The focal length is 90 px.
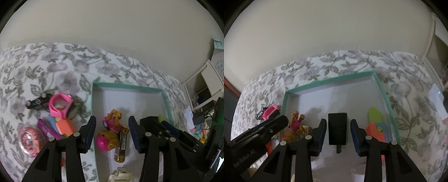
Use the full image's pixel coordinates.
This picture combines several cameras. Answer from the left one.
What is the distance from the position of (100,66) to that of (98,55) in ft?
0.183

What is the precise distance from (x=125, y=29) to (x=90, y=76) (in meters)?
0.223

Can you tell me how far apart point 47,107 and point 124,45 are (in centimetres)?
33.9

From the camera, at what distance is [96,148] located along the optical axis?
0.148 metres

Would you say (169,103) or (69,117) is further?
(169,103)

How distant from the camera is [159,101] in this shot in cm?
26.1

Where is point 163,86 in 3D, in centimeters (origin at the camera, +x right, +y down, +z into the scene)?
(21.6, -3.9, 31.2)

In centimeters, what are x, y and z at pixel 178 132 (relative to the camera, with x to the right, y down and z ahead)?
(13.4, 7.3, 12.1)

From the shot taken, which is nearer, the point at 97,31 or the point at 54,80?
the point at 54,80

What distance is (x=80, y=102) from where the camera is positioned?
18.5cm

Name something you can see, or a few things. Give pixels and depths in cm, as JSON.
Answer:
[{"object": "toy dog", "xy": [110, 133], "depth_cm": 14.1}, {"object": "gold patterned bar", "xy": [121, 145], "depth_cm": 14.5}]

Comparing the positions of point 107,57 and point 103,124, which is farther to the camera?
point 107,57

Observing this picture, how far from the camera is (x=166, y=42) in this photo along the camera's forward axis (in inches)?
10.11

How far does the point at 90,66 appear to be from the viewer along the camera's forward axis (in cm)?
24.2

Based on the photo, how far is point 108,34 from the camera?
0.874 ft

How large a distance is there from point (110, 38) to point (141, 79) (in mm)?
199

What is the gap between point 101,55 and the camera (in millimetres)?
279

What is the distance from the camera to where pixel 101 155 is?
14.3cm
